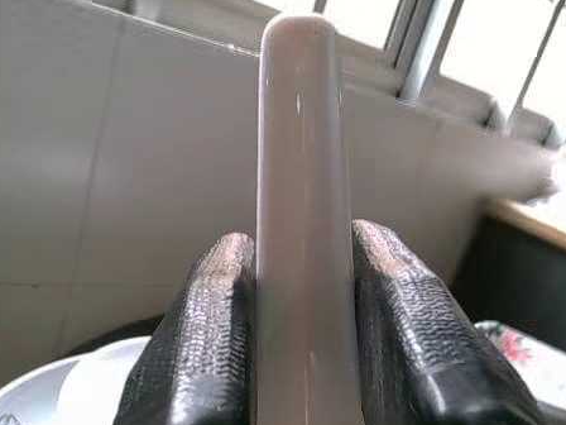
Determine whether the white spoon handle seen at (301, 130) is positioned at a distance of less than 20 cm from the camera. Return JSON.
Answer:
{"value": true}
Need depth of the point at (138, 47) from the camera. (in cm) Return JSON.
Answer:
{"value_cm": 36.9}
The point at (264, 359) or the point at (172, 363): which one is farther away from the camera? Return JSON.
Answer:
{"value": "point at (264, 359)"}
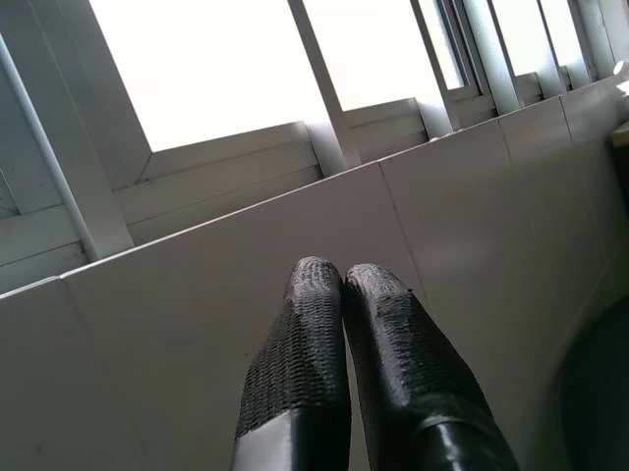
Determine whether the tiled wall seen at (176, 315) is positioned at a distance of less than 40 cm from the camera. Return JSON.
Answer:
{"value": true}
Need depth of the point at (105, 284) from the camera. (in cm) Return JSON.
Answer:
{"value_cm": 16.1}
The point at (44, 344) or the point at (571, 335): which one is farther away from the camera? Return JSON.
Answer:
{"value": "point at (571, 335)"}
